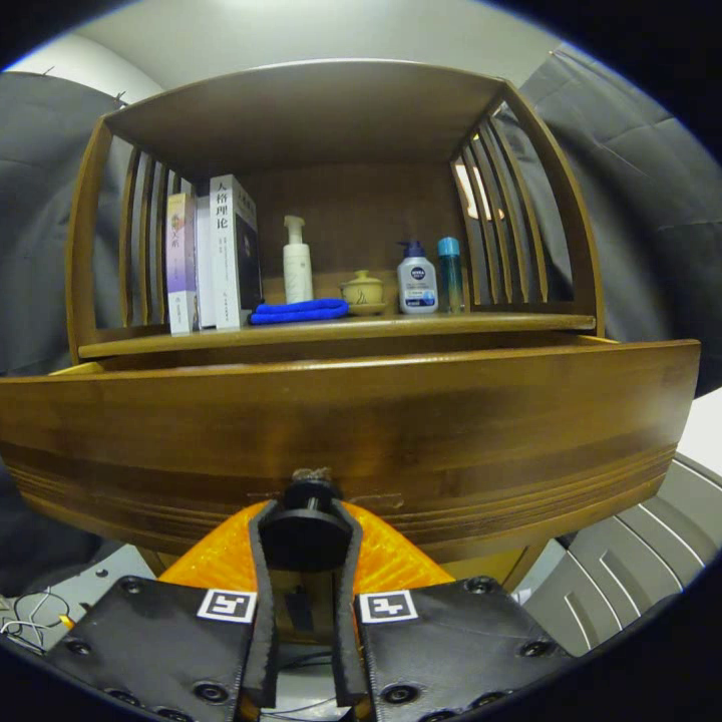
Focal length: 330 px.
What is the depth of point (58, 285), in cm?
68.9
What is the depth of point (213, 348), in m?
0.285
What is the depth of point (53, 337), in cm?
68.1
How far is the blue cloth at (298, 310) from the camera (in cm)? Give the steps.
Real size ≈ 13.4 cm
Edges: (251, 315), (348, 306)
Size in pixels = √((348 − 251)² + (315 − 306)²) = 97 px
Depth = focal length × real size ÷ size in pixels = 330 × 13.4 ÷ 97 = 45.6 cm
